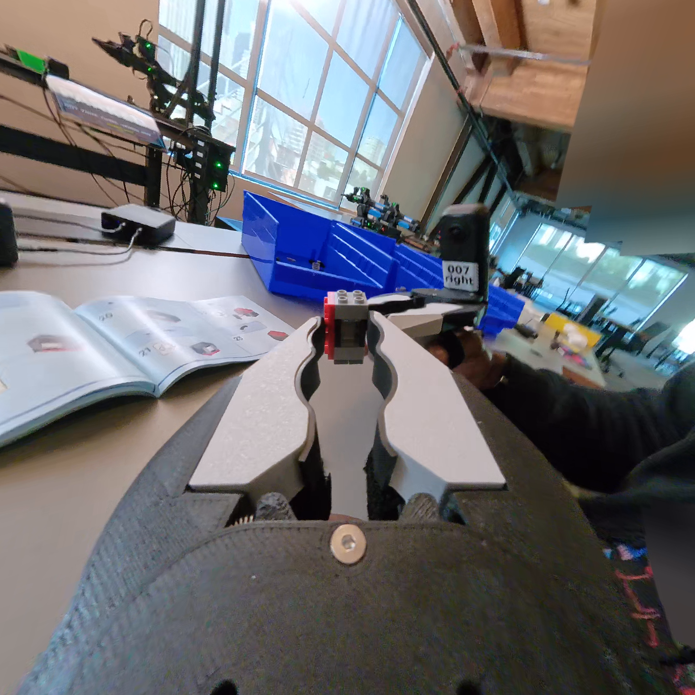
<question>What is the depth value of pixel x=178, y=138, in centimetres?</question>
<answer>Roughly 131.1 cm.</answer>
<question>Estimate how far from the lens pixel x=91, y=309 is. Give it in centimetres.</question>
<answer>Roughly 25.1 cm.</answer>
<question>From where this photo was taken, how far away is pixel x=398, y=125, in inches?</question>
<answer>Roughly 157.9 in.</answer>
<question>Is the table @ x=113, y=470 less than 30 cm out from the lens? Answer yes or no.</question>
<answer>Yes.</answer>
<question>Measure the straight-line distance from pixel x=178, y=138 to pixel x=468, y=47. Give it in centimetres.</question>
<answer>Roughly 392.0 cm.</answer>
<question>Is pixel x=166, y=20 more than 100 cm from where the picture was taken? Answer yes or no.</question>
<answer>Yes.</answer>
